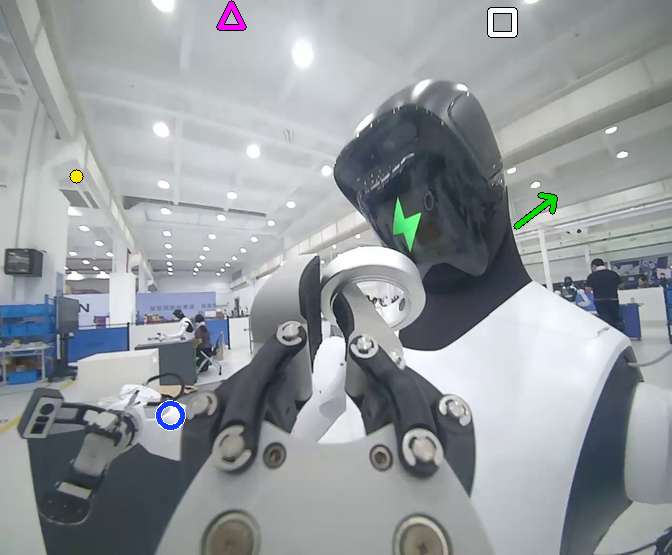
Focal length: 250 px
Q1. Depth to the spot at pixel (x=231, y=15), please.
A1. 2.81 metres.

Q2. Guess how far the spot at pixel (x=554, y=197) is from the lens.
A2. 4.87 metres.

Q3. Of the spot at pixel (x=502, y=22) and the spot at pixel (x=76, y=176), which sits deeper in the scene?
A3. The spot at pixel (x=76, y=176).

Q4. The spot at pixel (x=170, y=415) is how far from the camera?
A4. 0.48 metres.

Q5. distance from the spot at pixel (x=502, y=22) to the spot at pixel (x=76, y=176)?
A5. 7.33 metres.

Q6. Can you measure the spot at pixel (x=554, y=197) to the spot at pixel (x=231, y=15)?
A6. 6.37 metres.

